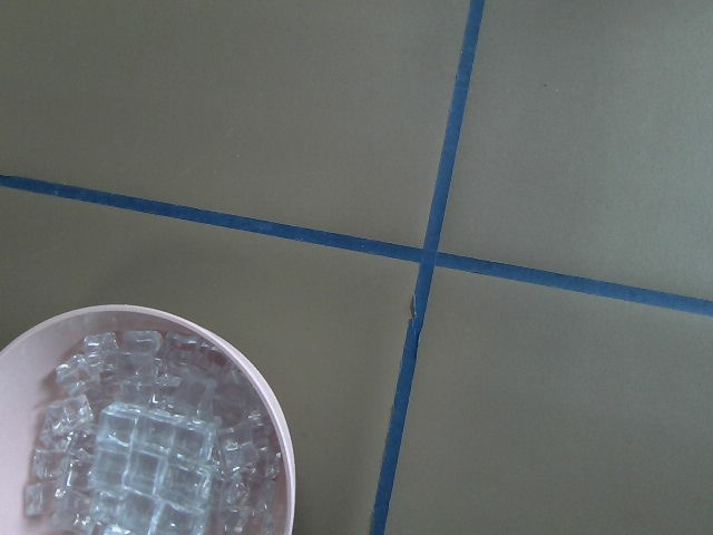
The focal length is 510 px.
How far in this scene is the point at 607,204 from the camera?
35.3 centimetres

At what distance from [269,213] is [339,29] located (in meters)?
0.147

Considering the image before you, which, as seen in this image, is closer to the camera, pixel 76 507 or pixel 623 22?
pixel 76 507

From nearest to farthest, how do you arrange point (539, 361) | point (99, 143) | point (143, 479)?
point (143, 479) → point (539, 361) → point (99, 143)

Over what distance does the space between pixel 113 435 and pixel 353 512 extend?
0.547 ft

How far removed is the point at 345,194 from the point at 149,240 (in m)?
0.152

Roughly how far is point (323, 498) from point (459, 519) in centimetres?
9.4

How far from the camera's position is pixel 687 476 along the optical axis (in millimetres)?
335

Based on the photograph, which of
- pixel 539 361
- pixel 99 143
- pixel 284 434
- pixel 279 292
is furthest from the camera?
pixel 99 143

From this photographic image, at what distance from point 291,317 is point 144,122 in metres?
0.189

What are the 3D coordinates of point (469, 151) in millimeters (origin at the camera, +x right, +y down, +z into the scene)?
(79, -82, 366)

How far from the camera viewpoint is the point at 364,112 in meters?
0.377

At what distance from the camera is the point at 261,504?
31.6cm

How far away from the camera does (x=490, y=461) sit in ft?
1.146

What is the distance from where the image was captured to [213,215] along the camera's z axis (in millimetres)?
384

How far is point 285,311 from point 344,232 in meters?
0.071

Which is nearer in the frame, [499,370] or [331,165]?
[499,370]

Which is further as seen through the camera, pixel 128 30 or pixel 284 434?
pixel 128 30

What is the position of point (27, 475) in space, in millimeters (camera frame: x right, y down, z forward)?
(-215, 136, 332)

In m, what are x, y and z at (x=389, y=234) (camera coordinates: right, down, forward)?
(0.023, -0.022, 0.368)

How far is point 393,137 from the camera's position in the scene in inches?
14.69

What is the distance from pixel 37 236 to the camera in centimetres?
39.8

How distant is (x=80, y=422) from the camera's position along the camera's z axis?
330mm
